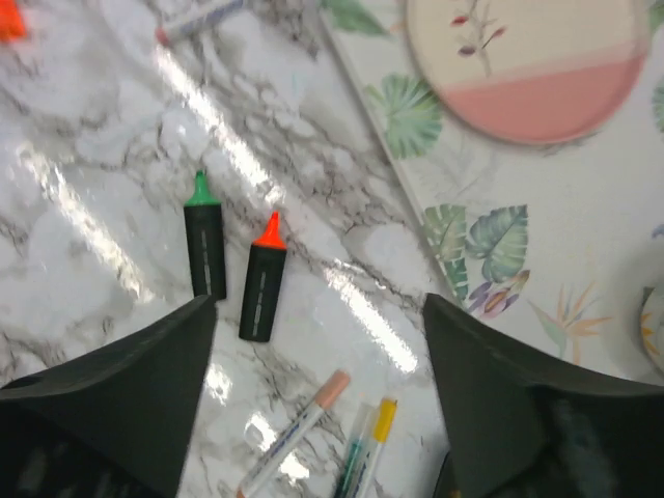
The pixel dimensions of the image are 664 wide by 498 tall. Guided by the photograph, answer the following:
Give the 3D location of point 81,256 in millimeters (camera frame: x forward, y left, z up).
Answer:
(302, 190, -4)

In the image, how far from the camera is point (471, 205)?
33.7cm

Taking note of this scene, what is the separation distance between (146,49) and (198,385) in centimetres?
29.0

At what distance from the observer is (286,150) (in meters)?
0.325

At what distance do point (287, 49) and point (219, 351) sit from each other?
0.246 metres

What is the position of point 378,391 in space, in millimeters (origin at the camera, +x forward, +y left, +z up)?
(328, -35, -113)

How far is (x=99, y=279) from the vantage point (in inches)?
11.93

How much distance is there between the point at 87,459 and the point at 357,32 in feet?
1.127

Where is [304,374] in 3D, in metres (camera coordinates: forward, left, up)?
(0.321, 0.024, -0.097)

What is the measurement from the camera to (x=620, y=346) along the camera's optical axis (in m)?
0.352

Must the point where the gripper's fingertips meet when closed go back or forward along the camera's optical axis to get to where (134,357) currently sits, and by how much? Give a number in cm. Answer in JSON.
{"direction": "back", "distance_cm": 5.9}

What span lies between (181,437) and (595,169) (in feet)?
1.254

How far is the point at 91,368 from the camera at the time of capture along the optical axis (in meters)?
0.083

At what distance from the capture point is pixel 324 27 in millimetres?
332

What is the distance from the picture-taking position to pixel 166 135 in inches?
12.32

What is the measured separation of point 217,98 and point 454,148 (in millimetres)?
196

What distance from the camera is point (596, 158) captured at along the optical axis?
35.3 cm

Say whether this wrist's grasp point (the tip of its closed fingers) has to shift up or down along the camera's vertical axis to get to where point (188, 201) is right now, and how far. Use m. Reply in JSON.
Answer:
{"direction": "up", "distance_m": 0.056}

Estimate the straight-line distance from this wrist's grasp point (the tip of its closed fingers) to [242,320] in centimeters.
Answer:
17.3

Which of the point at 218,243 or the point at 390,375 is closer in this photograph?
the point at 218,243

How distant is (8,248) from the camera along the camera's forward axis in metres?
0.295

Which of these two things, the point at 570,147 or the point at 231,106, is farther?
the point at 570,147

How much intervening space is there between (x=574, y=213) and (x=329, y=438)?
0.280 m

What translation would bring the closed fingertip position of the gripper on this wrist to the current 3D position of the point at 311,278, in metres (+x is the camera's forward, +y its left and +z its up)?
(0.175, 0.012, -0.002)
